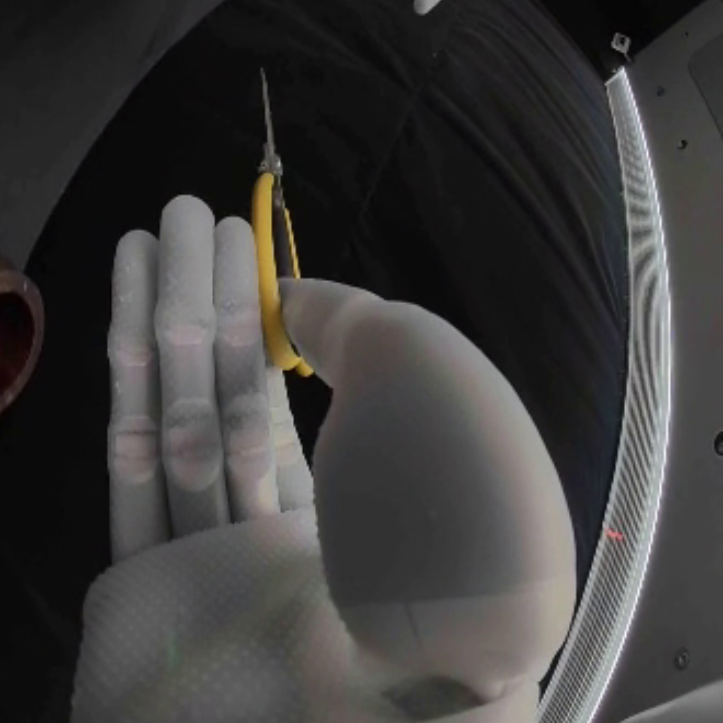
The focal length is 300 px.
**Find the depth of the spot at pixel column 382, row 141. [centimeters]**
Depth: 68.6 cm.

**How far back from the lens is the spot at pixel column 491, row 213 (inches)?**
I'd say 32.1 in.

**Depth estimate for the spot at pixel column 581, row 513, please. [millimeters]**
Close to 922 mm.

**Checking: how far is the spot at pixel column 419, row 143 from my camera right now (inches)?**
I'd say 28.8 in.

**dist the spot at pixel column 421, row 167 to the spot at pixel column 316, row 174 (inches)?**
Roughly 11.8 in.

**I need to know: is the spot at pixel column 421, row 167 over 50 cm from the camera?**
yes

